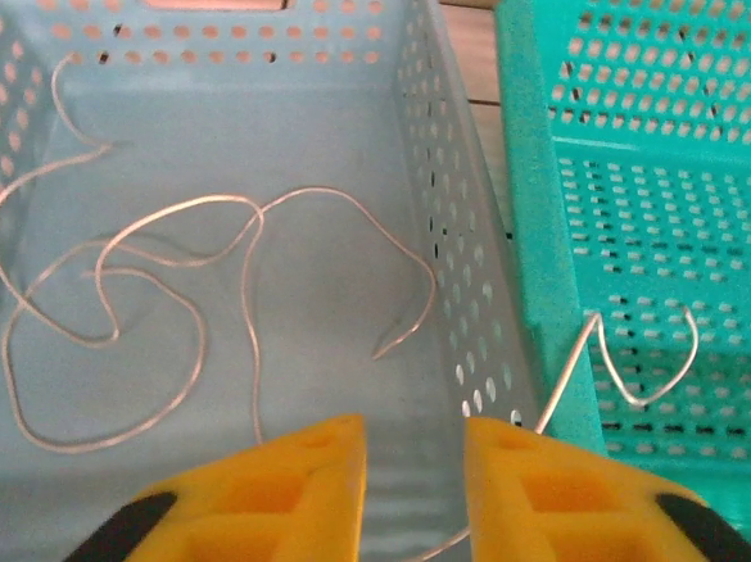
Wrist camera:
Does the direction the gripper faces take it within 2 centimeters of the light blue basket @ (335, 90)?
no
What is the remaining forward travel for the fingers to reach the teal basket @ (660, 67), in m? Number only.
0.224
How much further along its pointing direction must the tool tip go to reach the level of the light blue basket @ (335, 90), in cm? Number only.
25.3
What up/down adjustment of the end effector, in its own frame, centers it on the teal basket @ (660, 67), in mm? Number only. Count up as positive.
43
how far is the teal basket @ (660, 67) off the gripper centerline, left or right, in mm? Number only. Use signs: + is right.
136
